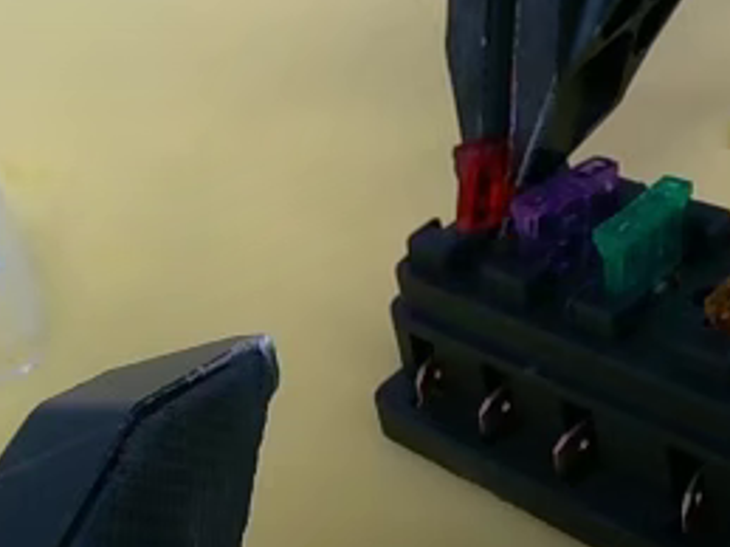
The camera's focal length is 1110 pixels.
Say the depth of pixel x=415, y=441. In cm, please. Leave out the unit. 17.7
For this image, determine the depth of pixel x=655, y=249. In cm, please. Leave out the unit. 15.1
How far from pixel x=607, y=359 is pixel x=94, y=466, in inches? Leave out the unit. 3.4
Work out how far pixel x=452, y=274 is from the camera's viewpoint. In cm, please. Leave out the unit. 16.5
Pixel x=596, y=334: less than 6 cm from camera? no
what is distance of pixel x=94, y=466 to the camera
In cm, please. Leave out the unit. 7.4
